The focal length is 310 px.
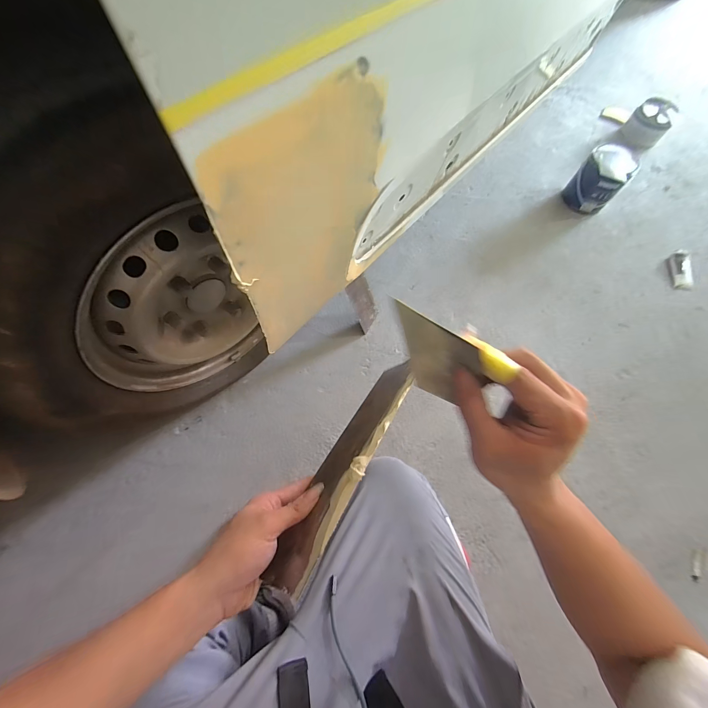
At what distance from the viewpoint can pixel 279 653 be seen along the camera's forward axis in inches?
13.04

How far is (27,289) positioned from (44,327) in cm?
5.6

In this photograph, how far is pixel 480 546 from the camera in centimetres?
68.7

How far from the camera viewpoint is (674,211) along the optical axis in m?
1.052

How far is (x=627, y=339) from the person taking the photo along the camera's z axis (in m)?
0.895

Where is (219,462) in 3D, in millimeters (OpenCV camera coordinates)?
(-316, 255, 725)

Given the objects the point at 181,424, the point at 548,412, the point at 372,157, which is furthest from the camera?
the point at 181,424

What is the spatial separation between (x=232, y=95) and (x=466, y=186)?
3.705 feet

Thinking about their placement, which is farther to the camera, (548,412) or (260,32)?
(548,412)

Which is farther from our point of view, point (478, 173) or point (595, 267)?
point (478, 173)

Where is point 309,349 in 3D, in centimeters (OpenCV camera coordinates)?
(-12.1, -1.2, 83.9)

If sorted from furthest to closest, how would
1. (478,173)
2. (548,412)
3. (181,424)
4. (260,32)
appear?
(478,173), (181,424), (548,412), (260,32)

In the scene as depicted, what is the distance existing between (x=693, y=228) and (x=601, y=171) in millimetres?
388

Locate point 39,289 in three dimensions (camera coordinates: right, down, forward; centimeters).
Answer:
(-33.0, -6.8, 32.4)

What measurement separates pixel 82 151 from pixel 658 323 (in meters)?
1.321

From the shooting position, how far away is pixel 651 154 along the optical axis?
3.852ft

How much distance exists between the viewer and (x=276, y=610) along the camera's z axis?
54.3 cm

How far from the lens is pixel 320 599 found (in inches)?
14.65

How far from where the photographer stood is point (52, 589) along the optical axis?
0.598 m

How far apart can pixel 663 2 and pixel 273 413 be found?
8.952 ft

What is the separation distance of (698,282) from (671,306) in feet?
0.393

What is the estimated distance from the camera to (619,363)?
846 millimetres

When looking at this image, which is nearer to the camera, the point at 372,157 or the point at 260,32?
the point at 260,32
